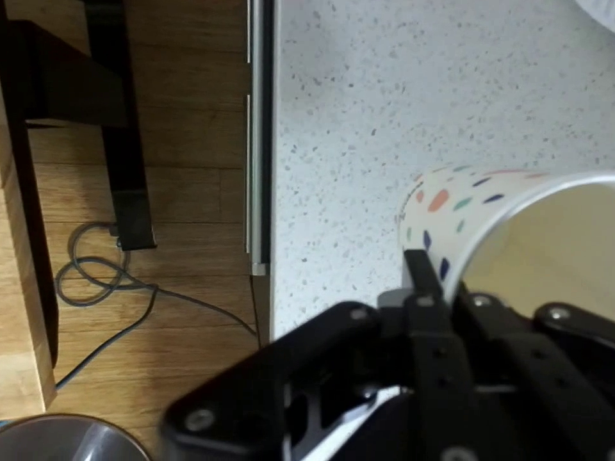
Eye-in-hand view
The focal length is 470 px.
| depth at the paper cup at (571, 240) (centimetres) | 19.3 |
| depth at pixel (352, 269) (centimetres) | 29.6 |
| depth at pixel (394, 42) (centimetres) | 27.5 |
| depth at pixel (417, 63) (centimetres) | 27.9 |
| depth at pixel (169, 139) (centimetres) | 109.7 |
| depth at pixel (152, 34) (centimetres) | 104.7 |
